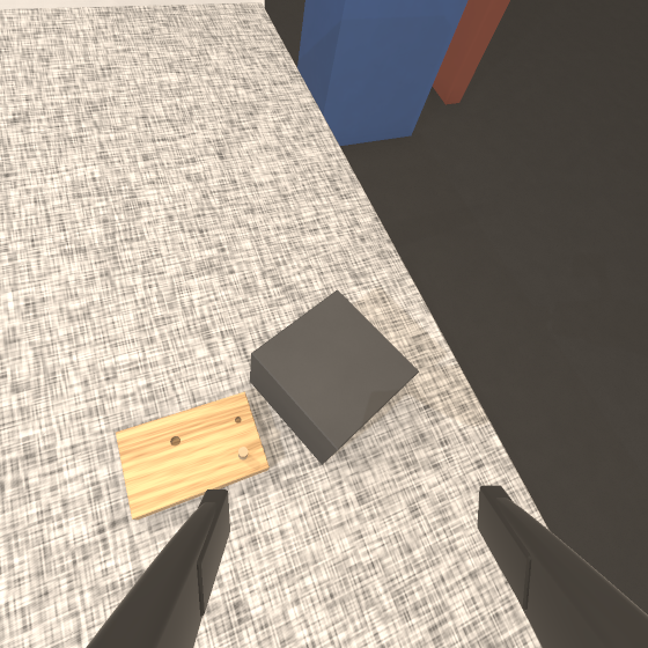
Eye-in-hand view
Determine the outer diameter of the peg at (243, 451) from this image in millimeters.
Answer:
~6 millimetres.
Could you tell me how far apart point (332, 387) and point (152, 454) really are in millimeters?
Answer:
~115 millimetres.
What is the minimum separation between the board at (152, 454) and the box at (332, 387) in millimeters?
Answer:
~10 millimetres.
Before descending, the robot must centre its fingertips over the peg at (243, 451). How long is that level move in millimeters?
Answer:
~53 millimetres.
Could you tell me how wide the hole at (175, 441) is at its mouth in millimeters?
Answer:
~6 millimetres.
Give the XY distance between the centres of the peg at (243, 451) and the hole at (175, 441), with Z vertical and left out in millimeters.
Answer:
~42 millimetres.
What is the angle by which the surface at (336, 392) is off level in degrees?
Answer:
~0 deg.
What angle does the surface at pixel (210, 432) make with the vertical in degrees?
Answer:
~90 deg.
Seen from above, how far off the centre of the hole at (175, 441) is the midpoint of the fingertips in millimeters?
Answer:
~90 millimetres.
